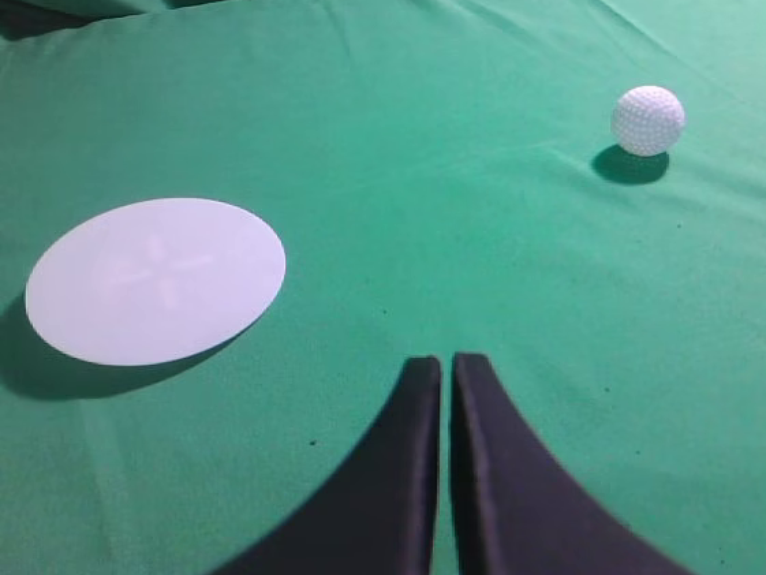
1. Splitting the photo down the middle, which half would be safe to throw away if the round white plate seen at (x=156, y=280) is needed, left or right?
Right.
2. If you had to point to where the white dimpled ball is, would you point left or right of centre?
Right.
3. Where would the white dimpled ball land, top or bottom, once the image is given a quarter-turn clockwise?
Bottom.
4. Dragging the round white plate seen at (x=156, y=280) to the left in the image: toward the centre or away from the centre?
Away from the centre.
